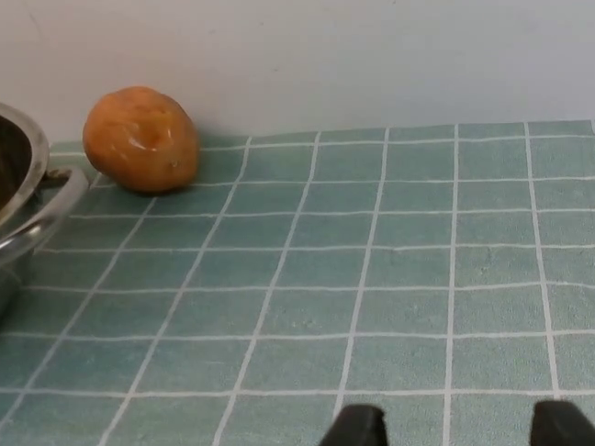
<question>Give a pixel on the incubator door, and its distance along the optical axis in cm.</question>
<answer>I don't see any incubator door in this image.</answer>
<question>Give the pixel coordinates of a pot.</question>
<answer>(10,155)</answer>
